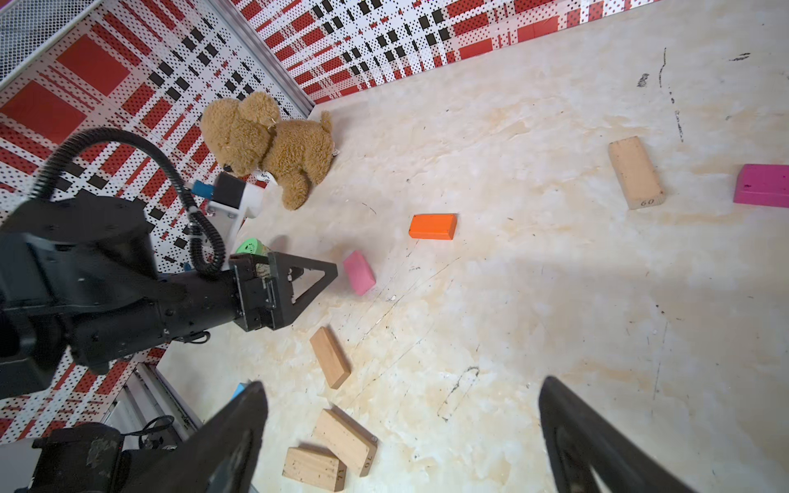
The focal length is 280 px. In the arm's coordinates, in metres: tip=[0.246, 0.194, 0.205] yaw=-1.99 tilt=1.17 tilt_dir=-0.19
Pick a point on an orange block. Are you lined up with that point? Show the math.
Orange block: at (431, 226)
Where the gripper would land if lowered vertically: (506, 440)
Offset right in the picture ≈ -0.042 m
Offset up in the picture ≈ 0.218 m
Picture right, in the arm's axes = (cos(yaw), sin(yaw)) = (cos(-1.99), sin(-1.99)) = (-0.407, -0.913)
Picture up, in the arm's axes = (-sin(yaw), cos(yaw)) = (0.913, -0.407)
Move = offset right × picture right + offset up × picture up = -0.042 × (-0.407, -0.913) + 0.218 × (0.913, -0.407) = (0.216, -0.050) m
Goal = tip + move = (0.246, 0.194) + (0.216, -0.050) = (0.462, 0.144) m
Distance to move = √(0.216² + (-0.050)²) = 0.222 m
Lined up (within 0.02 m)? 0.222 ≥ 0.02, so no
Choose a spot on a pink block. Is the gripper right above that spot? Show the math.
Pink block: at (357, 268)
Where the gripper would land if lowered vertically: (506, 440)
Offset right in the picture ≈ -0.163 m
Offset up in the picture ≈ 0.198 m
Picture right, in the arm's axes = (cos(yaw), sin(yaw)) = (cos(-1.99), sin(-1.99)) = (-0.407, -0.913)
Picture up, in the arm's axes = (-sin(yaw), cos(yaw)) = (0.913, -0.407)
Move = offset right × picture right + offset up × picture up = -0.163 × (-0.407, -0.913) + 0.198 × (0.913, -0.407) = (0.247, 0.068) m
Goal = tip + move = (0.246, 0.194) + (0.247, 0.068) = (0.493, 0.262) m
Distance to move = √(0.247² + 0.068²) = 0.256 m
Lined up (within 0.02 m)? 0.256 ≥ 0.02, so no
